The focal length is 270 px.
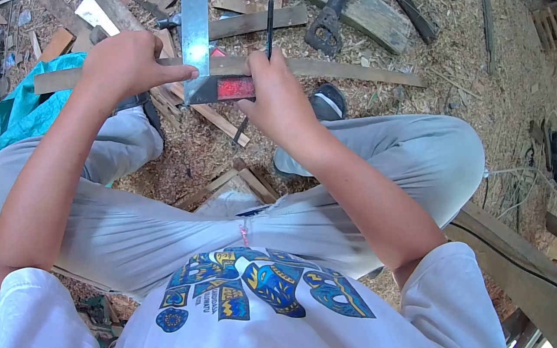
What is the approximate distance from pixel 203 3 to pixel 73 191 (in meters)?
0.30

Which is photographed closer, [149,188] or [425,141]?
[425,141]

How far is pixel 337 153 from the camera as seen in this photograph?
0.31 metres

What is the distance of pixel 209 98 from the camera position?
0.36m

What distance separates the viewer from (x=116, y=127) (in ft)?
1.66

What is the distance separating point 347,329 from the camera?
0.632ft

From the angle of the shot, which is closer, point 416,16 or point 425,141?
point 425,141

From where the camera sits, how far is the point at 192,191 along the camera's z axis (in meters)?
0.72

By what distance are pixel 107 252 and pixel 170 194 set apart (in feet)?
1.43

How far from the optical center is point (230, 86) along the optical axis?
37.8 cm

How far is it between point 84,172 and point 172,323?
0.31 meters

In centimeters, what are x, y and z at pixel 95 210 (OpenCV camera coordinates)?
(-24.5, 5.4, 29.6)

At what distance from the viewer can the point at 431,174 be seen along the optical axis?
1.051 ft

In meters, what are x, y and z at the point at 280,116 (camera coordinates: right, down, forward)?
(0.003, -0.068, 0.316)

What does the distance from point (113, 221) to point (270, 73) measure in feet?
0.96

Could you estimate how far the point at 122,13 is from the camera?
0.55 metres

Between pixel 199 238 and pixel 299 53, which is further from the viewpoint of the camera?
pixel 299 53

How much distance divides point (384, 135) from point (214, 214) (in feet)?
1.26

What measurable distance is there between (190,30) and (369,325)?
0.40 m

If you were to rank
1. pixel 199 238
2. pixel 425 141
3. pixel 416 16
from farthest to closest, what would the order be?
pixel 416 16 > pixel 199 238 > pixel 425 141

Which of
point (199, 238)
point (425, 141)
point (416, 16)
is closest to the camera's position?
point (425, 141)

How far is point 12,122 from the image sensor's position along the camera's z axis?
40.8 cm

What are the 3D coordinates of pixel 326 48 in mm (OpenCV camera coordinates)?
(143, -343, 675)
